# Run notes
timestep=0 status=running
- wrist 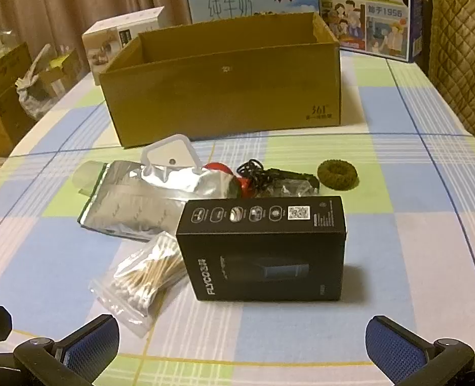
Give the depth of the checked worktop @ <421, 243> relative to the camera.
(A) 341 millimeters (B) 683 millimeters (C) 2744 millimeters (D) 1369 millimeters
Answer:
A
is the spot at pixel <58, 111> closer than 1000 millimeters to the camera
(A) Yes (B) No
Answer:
A
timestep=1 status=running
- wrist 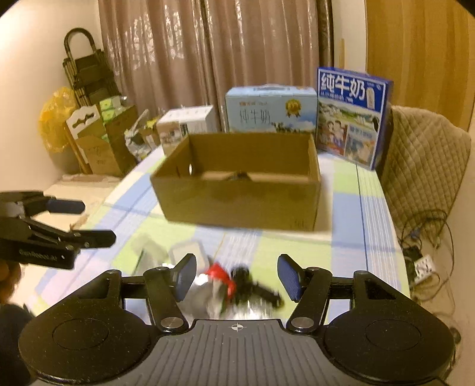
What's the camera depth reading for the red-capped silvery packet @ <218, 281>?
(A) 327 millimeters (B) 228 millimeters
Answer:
A
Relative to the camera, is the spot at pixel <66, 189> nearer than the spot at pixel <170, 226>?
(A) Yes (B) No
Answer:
B
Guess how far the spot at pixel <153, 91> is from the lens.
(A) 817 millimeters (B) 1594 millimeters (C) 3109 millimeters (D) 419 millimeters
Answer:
B
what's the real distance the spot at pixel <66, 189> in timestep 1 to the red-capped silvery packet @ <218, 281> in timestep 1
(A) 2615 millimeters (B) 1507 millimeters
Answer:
B
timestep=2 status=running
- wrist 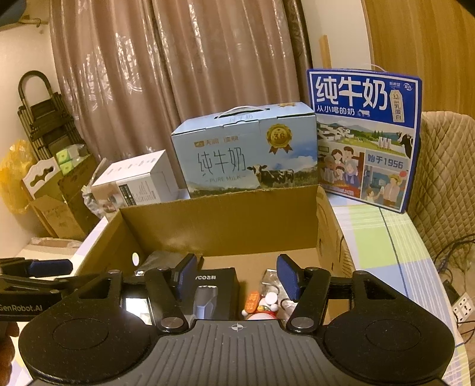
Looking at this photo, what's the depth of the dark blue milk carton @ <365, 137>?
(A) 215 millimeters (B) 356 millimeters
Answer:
B
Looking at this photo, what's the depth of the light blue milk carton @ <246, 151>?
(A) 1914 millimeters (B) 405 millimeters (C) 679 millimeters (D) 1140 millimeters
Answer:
B
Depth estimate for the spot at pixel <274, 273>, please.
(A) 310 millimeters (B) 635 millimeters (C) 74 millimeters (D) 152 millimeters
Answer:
A
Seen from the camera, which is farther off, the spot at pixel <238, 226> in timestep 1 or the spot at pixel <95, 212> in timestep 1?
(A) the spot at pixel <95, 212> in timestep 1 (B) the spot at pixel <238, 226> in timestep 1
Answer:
A
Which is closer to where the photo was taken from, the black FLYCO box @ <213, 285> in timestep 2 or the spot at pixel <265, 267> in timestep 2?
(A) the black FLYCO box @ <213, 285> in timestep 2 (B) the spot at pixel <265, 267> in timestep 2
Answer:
A
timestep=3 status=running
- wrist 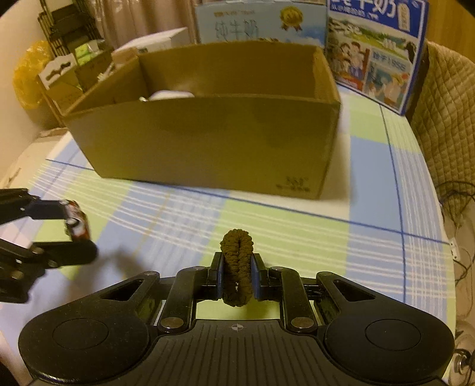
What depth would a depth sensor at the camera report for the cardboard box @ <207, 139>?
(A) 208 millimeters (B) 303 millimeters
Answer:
A
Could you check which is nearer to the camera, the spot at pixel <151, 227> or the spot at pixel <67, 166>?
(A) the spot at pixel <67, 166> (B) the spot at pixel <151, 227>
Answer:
B
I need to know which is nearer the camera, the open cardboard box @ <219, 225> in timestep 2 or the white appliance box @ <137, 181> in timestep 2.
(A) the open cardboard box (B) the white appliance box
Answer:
A
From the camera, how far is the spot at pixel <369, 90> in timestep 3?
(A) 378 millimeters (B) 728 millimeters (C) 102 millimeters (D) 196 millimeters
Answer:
A
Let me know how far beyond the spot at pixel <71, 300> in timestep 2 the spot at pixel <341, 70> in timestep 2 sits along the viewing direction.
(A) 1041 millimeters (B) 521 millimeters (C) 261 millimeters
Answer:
C
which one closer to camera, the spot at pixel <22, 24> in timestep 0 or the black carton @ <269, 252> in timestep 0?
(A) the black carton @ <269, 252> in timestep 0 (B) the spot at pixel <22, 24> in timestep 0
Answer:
A
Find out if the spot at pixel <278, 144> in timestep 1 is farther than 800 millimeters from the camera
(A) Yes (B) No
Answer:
B
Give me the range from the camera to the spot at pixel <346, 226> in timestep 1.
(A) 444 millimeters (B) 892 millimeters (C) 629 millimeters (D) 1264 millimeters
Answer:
A
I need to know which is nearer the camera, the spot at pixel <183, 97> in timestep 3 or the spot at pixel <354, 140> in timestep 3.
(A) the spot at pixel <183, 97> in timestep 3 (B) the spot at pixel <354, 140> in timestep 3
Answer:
A
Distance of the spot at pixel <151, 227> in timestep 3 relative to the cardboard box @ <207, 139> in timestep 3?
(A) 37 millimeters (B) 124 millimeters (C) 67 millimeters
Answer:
B
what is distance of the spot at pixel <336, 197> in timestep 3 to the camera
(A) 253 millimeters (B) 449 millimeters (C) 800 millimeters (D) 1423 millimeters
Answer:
A
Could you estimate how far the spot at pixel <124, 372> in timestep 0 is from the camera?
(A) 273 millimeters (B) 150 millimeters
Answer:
A
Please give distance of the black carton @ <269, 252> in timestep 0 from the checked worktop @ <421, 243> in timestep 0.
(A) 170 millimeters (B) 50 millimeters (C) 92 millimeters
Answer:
A
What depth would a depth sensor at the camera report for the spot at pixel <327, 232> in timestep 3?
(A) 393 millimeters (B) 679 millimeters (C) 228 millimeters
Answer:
C
